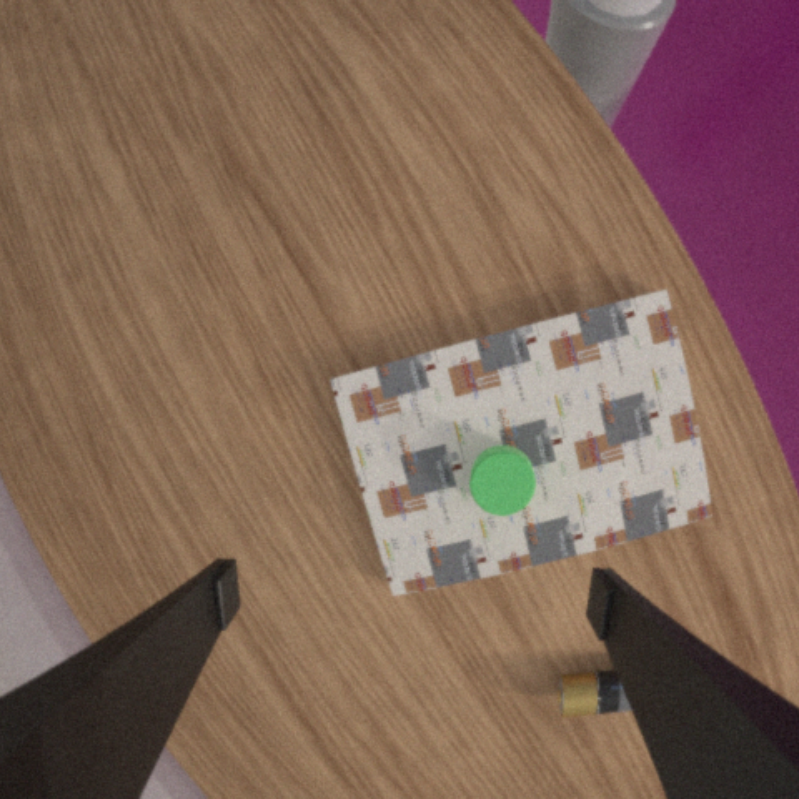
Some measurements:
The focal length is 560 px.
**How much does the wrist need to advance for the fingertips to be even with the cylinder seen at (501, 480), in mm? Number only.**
185

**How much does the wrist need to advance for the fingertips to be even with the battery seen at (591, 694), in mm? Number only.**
181

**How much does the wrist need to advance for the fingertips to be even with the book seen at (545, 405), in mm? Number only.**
208

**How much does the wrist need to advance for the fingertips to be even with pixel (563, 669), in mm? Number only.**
213

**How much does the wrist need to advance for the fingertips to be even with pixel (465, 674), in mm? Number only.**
222

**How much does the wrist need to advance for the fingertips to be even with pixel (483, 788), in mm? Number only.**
213

